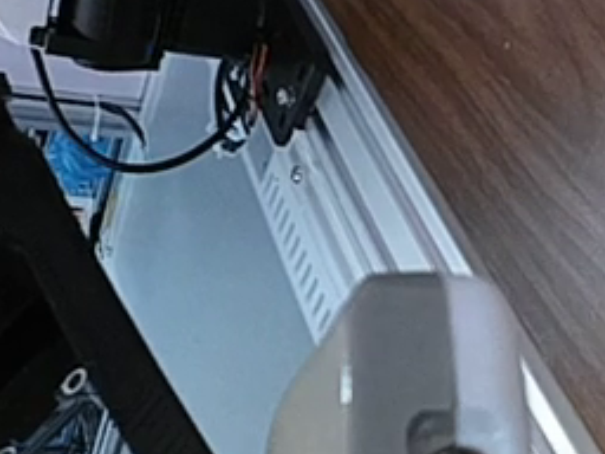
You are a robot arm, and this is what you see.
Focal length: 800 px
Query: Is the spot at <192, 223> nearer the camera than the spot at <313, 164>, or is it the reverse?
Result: The spot at <313, 164>.
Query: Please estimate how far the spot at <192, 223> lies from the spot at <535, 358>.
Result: 398 mm.
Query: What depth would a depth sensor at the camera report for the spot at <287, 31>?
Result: 478 mm.
